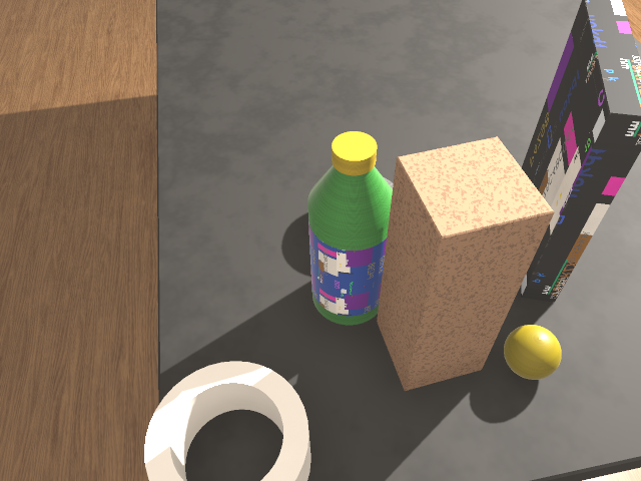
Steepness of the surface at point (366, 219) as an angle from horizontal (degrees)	60
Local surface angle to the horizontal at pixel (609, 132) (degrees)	90
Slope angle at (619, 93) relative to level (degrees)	0
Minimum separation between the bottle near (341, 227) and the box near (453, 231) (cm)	0.5
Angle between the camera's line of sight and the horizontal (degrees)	50
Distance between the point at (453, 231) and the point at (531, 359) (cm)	17.8
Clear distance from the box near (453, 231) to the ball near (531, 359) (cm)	1.6
